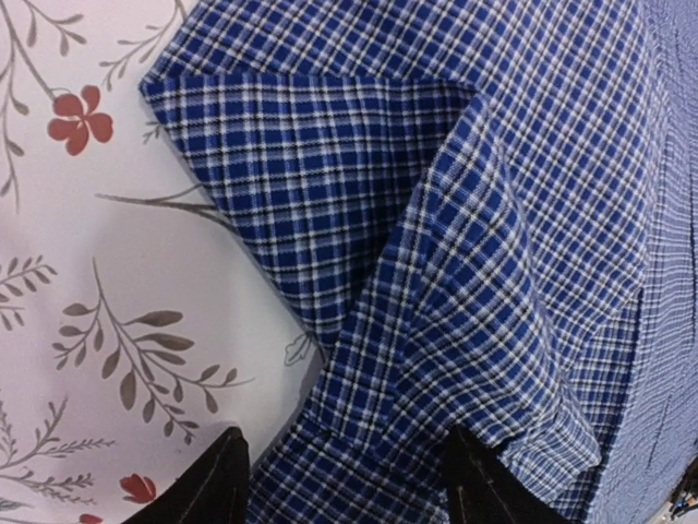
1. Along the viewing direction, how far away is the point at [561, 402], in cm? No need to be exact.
9 cm from the camera.
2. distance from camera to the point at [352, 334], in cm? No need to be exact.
Depth: 9 cm.
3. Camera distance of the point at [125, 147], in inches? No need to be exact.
3 in from the camera.
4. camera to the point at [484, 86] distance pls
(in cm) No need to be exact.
Approximately 9 cm.
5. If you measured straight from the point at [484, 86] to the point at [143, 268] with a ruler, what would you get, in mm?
Around 104 mm, point to point.
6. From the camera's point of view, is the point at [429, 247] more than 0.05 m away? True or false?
True.
